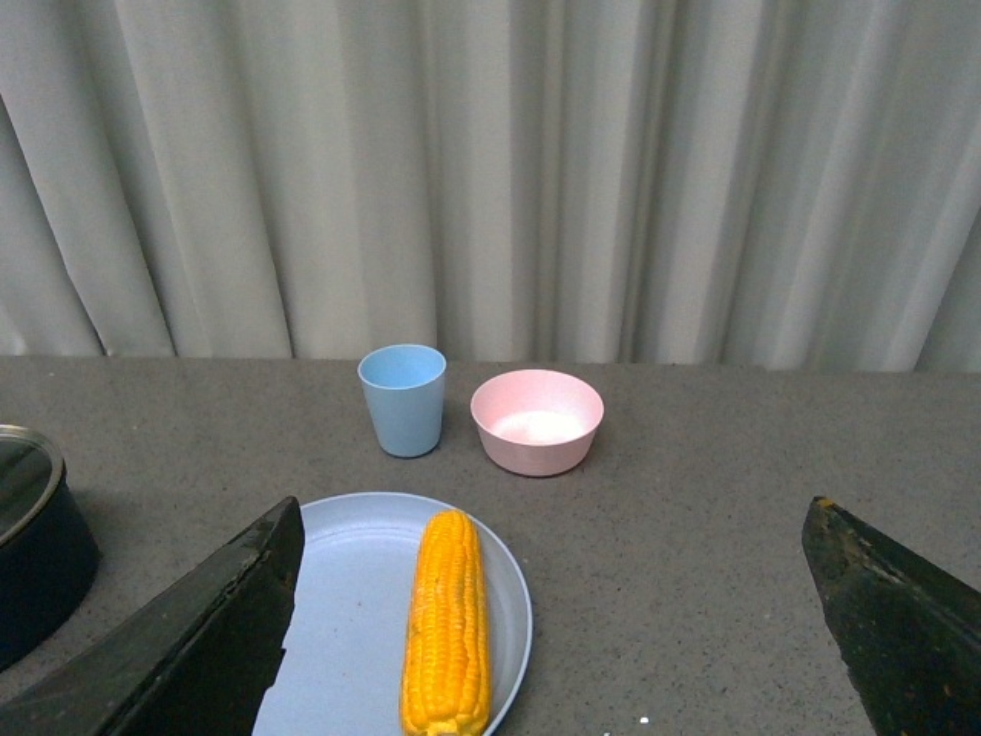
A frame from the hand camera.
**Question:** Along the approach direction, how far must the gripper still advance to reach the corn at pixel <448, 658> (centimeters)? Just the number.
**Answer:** 12.9

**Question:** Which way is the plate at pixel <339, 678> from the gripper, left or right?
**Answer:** left

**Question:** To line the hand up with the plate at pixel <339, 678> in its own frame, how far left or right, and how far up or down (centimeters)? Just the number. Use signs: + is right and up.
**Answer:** (-10.0, -27.2)

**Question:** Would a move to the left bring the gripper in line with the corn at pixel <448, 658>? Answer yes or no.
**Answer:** yes

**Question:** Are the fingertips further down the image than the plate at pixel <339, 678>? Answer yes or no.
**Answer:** no

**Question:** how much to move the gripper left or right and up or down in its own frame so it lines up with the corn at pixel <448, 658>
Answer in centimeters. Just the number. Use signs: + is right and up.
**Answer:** (-3.1, -22.3)

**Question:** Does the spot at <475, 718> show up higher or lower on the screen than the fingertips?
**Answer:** lower

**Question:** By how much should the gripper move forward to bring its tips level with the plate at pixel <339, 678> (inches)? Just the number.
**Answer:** 5.9

